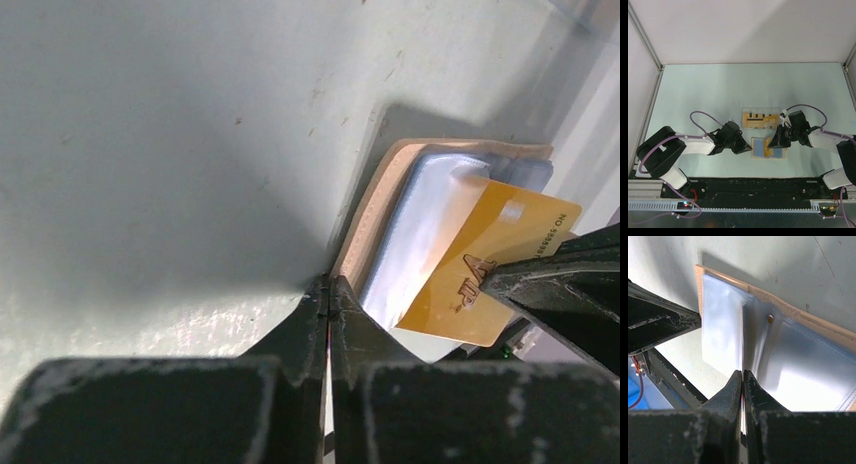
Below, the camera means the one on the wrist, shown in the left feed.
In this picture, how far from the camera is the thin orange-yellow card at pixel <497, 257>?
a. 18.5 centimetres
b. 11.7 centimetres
a
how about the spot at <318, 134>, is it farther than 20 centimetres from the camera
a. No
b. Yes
a
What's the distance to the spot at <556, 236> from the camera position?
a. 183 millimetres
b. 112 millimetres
a
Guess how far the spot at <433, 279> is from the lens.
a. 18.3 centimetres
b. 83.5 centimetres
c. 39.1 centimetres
a
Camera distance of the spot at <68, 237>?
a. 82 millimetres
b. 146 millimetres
a
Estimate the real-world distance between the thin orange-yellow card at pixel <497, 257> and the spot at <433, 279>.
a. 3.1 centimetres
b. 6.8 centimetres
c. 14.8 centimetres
a
